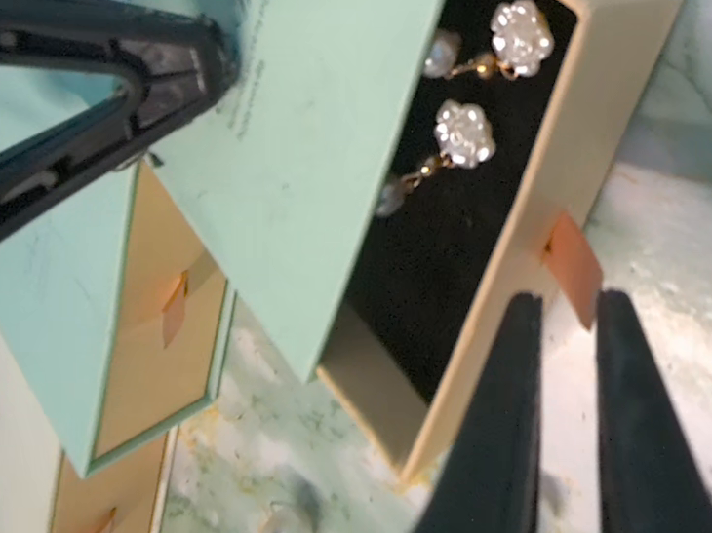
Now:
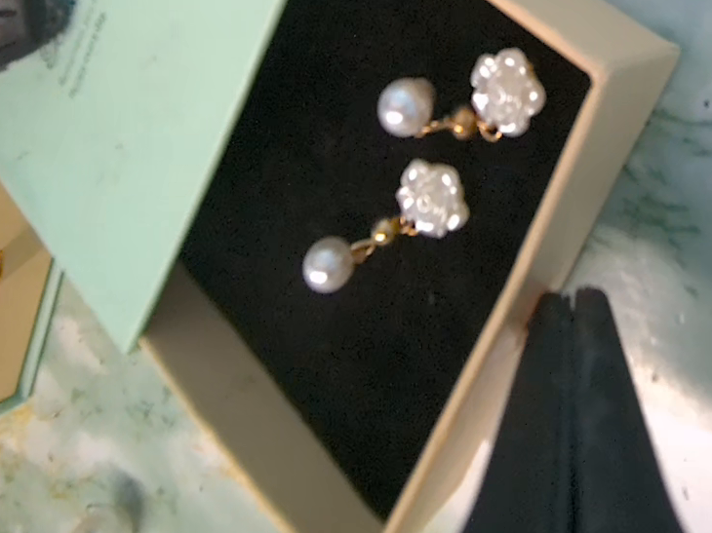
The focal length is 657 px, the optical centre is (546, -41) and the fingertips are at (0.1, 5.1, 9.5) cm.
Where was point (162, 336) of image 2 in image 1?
[332, 362]
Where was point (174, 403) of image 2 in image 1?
[341, 416]
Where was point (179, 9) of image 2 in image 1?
[330, 58]
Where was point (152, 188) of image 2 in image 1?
[317, 225]
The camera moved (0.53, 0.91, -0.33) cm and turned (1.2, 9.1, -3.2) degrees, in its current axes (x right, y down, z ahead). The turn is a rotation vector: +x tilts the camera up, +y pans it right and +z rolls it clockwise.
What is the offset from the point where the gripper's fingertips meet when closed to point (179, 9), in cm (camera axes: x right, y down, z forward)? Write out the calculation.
Same point in image 1: (330, 58)
Lens distortion: small
With the camera's turn undone = (330, 58) rotated by (-1.2, -9.1, 3.2) degrees = (200, 63)
Parallax in y = 63 - 9 = 54 px
Pixels from centre = 63 - (-41) = 104 px
Depth = (focal length * move down - pixels from centre * move ahead) / parallax = (657 * 0.91 - 104 * (-0.33)) / 54 = (597.87 - (-34.32)) / 54 = 632.19 / 54 = 11.7 cm
Right of the camera = (x - centre x) * depth / focal length = (179 - 546) * 11.7 / 657 = -6.5 cm
Down from the camera = (y - centre y) * depth / focal length = (9 - (-41)) * 11.7 / 657 = 0.9 cm
From the fingertips = (right, down, depth) - fingertips = (-6.5, 0.9, 11.7) - (0.1, 5.1, 9.5) = (-6.6, -4.2, 2.2) cm
Would the fingertips close on that exact spot? no
